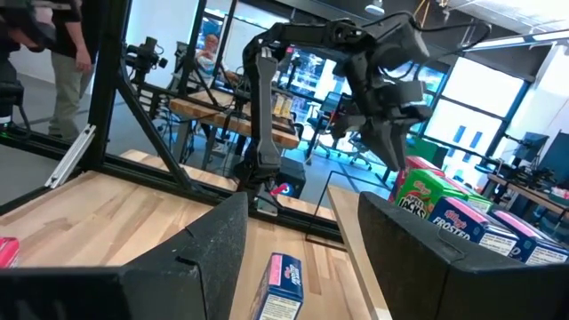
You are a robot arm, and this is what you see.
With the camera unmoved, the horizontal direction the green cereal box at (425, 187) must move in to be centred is left.
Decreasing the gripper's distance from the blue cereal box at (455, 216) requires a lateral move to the right.
